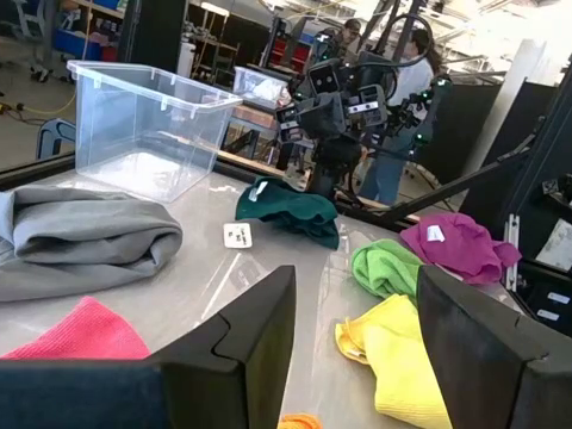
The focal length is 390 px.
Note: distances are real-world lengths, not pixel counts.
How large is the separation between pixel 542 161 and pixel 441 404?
1.880 ft

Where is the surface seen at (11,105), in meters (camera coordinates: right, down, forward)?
(-2.229, -0.890, 3.379)

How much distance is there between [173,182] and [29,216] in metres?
0.221

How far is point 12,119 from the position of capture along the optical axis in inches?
126.75

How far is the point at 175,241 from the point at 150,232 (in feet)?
0.103

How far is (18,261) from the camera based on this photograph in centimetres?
33.6

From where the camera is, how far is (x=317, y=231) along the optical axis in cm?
58.7

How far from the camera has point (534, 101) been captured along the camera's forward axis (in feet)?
10.641

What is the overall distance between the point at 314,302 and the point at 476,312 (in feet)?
1.238

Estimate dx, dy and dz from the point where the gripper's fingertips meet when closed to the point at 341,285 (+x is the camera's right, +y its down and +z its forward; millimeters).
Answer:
(51, 72, 387)

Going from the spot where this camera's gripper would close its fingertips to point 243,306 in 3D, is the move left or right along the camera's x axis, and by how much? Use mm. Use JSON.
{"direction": "left", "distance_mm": 30}

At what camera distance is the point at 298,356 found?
1.147ft

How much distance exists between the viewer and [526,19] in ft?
13.916

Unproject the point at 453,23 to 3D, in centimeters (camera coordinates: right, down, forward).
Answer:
(212.4, -243.0, 469.1)

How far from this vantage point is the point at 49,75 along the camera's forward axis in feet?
14.376

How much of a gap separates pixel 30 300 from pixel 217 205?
315 millimetres

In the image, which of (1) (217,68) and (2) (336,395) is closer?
(2) (336,395)

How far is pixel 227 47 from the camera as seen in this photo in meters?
4.741

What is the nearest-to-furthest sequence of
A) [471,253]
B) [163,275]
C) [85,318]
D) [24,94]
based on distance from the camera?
[85,318]
[163,275]
[471,253]
[24,94]

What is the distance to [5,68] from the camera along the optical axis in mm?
4224

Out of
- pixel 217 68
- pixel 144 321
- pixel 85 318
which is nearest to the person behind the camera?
pixel 85 318

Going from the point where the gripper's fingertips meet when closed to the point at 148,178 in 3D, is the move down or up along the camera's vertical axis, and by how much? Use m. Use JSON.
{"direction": "up", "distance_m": 0.071}

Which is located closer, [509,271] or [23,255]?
[23,255]

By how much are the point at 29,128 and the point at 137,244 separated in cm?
337.8

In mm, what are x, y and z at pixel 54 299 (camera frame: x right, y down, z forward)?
(-191, 71, 338)

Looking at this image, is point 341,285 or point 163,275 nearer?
point 163,275

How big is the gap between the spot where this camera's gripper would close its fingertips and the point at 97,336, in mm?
242
